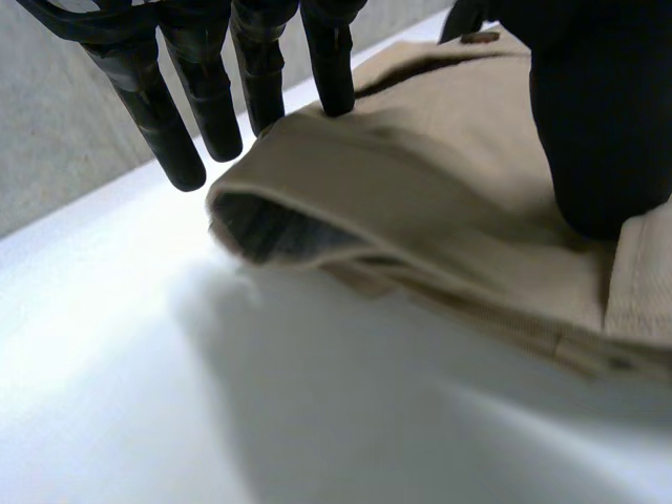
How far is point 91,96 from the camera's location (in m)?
0.500

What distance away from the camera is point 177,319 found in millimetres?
268

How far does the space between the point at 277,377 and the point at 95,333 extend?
0.462ft

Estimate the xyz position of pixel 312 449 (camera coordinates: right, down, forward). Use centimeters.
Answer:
(-1.1, 8.9, 18.8)

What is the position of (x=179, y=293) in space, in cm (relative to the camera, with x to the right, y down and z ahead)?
(-11.1, 2.7, 28.9)

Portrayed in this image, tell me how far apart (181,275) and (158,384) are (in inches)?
3.74

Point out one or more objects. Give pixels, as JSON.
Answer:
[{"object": "garment", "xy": [440, 179]}]

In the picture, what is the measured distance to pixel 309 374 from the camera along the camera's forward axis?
0.219m

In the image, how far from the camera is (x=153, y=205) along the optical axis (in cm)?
39.9

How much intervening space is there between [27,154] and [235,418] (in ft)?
1.508

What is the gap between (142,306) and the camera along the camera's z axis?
0.939ft

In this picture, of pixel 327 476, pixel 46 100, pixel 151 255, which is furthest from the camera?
pixel 46 100

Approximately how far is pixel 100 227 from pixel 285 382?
0.272 meters

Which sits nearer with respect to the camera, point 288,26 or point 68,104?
point 68,104

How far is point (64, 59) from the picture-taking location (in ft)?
1.559

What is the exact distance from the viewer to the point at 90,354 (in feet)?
0.851

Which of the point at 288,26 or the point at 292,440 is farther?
the point at 288,26

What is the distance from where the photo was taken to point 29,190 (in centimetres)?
48.9
